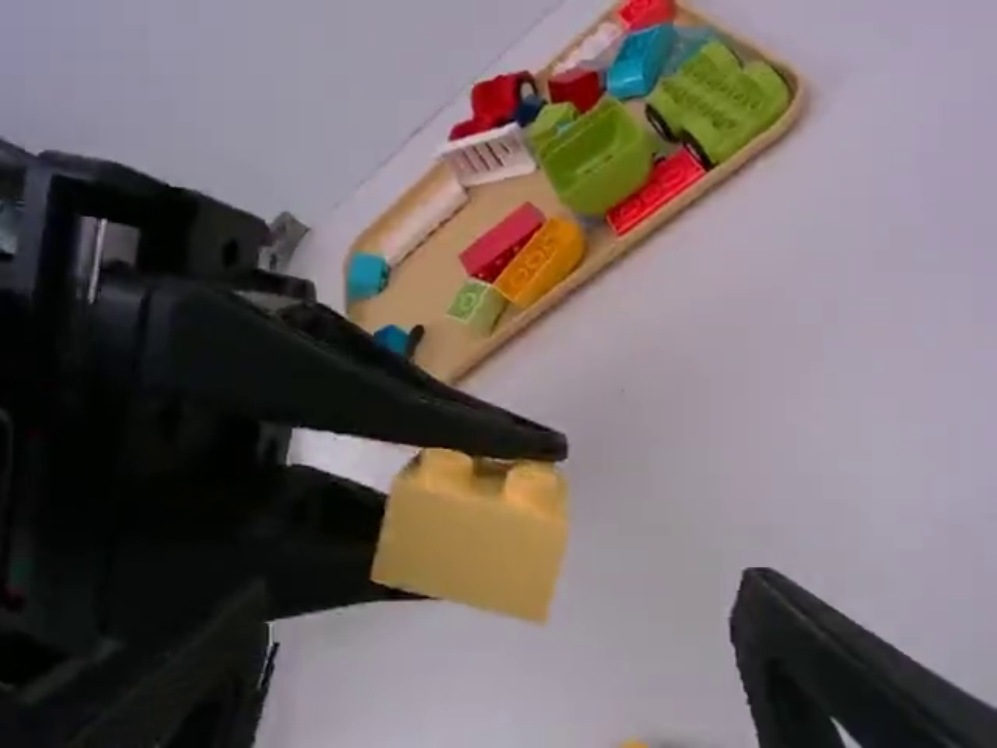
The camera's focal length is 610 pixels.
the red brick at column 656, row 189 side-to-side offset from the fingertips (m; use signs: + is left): -0.096
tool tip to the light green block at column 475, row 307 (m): 0.338
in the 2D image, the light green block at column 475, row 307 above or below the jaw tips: above
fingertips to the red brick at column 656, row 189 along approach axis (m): 0.330
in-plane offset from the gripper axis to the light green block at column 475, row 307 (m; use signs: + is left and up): (+0.019, -0.066)
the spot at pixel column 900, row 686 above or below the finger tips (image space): below
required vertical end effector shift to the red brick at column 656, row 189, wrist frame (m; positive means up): +0.014
